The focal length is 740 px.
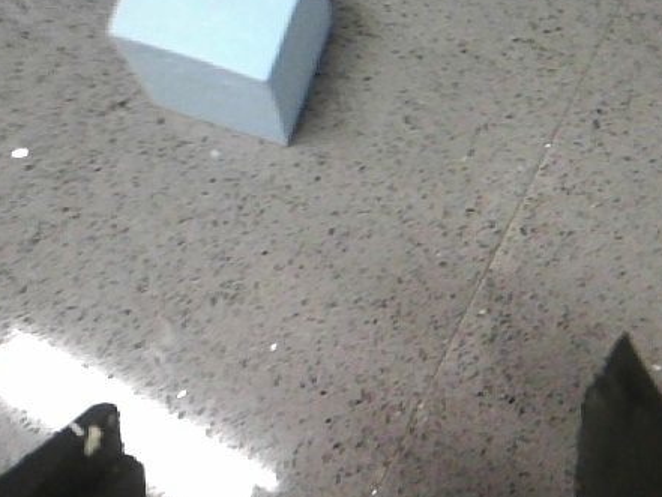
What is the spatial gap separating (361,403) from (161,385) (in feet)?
0.25

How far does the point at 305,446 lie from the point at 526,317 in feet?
0.32

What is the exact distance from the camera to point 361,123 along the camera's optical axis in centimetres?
30.6

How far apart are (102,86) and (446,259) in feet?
0.53

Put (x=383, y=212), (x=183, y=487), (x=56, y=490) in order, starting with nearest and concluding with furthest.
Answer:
(x=56, y=490) → (x=183, y=487) → (x=383, y=212)

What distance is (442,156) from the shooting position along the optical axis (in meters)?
0.30

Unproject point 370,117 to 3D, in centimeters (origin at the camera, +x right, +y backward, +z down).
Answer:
(1.6, -30.7, -5.4)

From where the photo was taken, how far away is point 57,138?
1.019 ft

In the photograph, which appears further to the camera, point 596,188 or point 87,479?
point 596,188

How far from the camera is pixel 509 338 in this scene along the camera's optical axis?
284 millimetres

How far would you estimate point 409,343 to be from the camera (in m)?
0.28

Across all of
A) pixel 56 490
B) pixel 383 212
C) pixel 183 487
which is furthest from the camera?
pixel 383 212

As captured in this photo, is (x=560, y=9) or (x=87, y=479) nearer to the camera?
(x=87, y=479)

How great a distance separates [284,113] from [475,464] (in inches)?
5.90

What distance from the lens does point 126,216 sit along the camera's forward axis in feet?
0.99

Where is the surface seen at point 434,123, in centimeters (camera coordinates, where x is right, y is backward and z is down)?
(4.3, -30.5, -5.2)

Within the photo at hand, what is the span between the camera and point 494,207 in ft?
0.97

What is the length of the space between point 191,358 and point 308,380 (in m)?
0.05

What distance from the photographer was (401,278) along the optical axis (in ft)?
0.95

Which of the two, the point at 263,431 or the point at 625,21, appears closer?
the point at 263,431

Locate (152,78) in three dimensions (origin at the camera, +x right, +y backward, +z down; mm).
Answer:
(-67, -281, -64)

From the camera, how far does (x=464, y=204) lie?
0.974 feet

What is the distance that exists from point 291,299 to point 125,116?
0.346 feet
